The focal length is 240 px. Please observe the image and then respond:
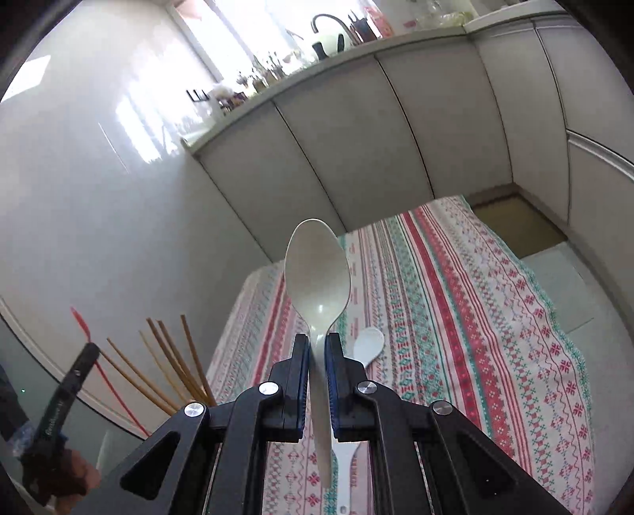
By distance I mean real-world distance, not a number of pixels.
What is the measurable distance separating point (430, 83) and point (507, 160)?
1.497 ft

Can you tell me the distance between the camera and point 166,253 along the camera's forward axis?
651 millimetres

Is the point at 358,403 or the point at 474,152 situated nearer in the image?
the point at 358,403

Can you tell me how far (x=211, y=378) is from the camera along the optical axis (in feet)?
1.446

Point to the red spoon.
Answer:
(81,321)

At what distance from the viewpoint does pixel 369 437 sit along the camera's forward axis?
6.7 cm

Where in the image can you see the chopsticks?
(174, 357)

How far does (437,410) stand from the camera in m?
0.065

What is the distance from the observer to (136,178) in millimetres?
574

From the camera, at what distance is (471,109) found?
61.3 cm

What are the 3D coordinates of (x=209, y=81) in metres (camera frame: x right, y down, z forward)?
(-0.683, -1.235, 1.037)

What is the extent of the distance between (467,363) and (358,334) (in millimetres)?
170

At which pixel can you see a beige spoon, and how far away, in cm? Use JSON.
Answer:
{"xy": [317, 269], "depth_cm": 13.8}

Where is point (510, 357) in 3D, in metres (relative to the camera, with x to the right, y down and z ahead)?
(0.223, 0.092, 0.207)

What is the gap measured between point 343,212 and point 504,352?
0.858 m

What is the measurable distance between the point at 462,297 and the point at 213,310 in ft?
2.419

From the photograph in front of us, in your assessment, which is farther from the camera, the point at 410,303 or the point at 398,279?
the point at 398,279

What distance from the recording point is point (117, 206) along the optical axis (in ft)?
1.653

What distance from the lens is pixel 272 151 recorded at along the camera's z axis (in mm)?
839

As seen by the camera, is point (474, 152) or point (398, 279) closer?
point (398, 279)

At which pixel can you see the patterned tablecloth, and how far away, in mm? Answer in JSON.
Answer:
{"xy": [456, 317], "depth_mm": 293}

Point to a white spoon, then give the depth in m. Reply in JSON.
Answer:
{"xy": [369, 345], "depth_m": 0.336}
